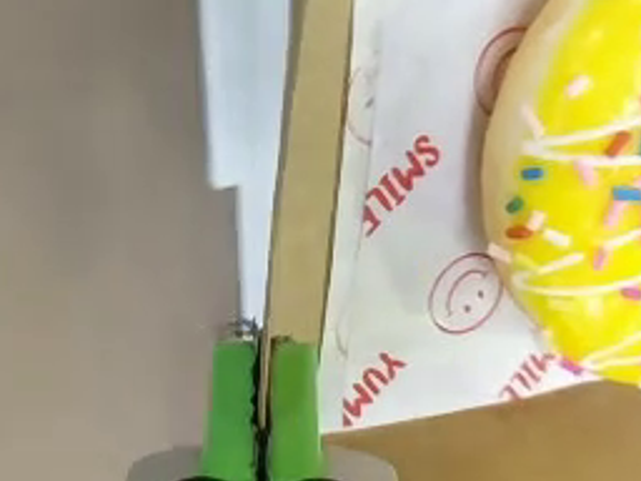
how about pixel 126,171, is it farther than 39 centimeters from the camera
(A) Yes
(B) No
A
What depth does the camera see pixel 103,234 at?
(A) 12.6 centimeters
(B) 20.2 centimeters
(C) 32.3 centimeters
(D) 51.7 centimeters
D
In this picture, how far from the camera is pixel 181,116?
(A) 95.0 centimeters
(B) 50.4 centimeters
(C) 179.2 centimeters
B
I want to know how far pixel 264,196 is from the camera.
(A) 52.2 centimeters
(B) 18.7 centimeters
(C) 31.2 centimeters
A
